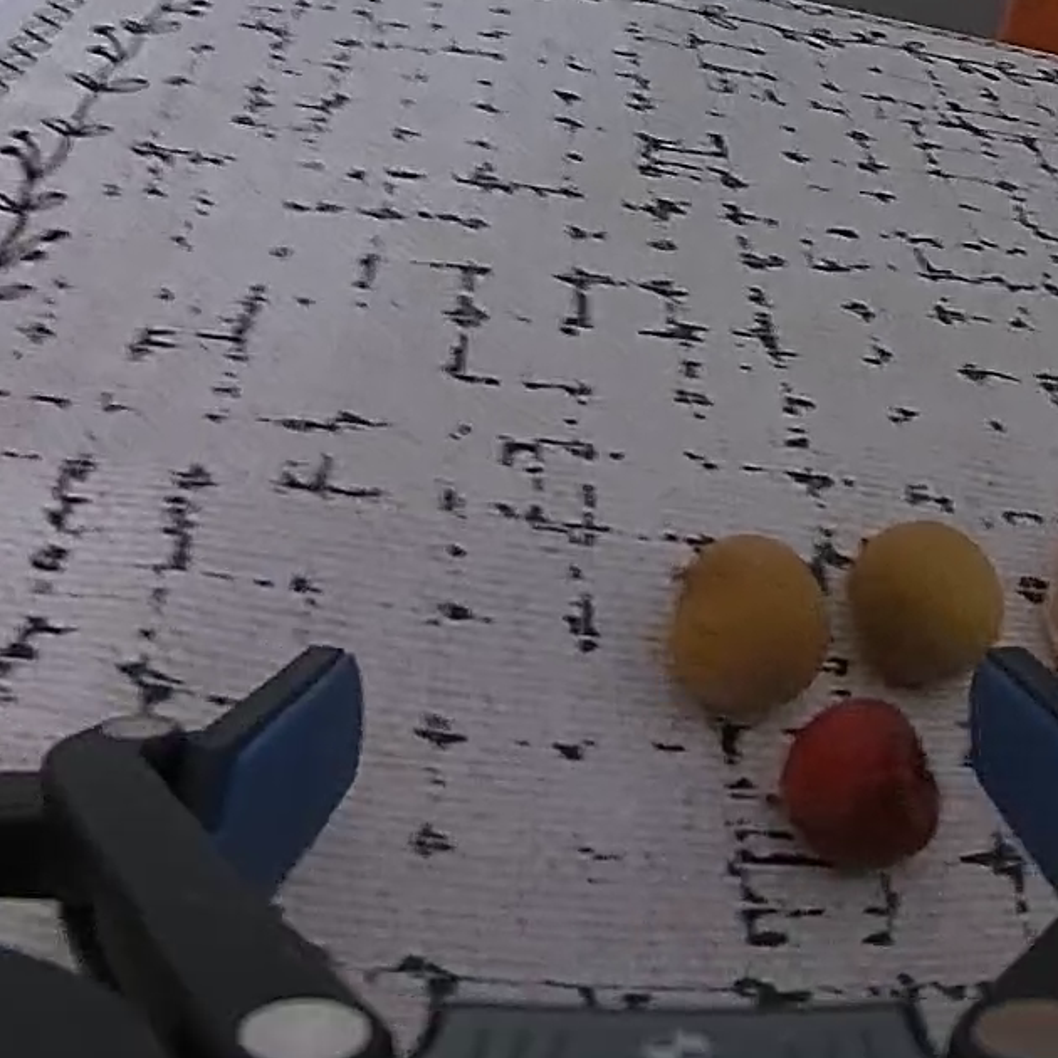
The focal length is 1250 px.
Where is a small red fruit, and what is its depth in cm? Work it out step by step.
Pixel: (858, 785)
Edges: (790, 822), (925, 754)
Span in the image = sqrt((925 - 790)**2 + (822 - 754)**2) = 151 px
True span ~ 2.1 cm
Distance = focal length * true span / span in the image = 1250 * 2.1 / 151 = 17.4 cm
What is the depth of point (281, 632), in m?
0.180
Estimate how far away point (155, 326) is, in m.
0.233
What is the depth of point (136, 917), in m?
0.068
